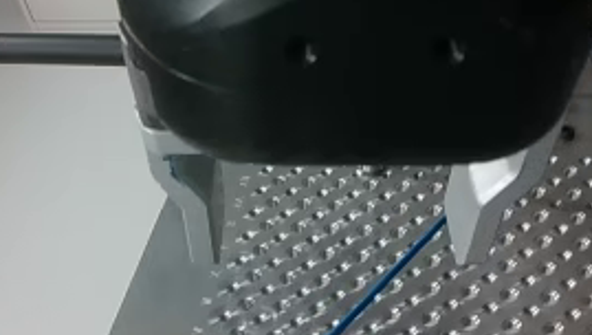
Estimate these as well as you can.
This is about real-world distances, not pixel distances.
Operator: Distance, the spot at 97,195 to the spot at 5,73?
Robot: Approx. 25.1 inches.
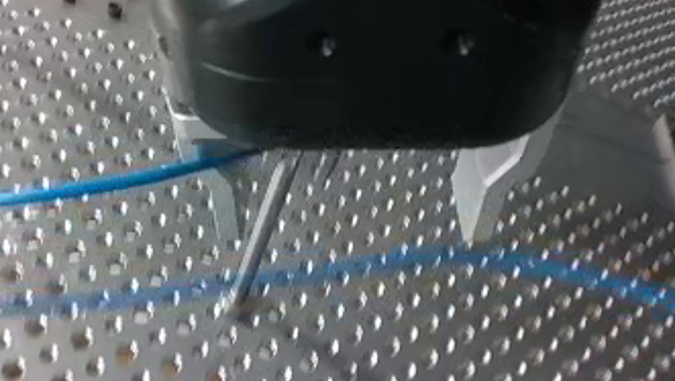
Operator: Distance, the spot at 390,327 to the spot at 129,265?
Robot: Approx. 5.2 inches.
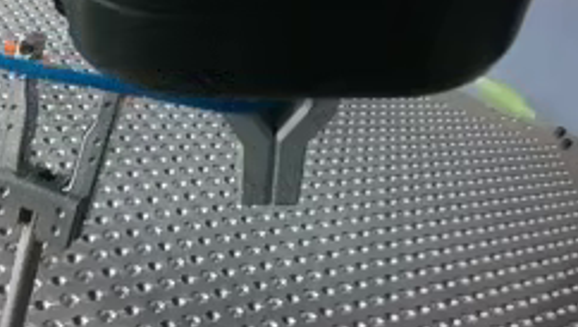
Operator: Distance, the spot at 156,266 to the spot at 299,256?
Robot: Approx. 3.9 inches.
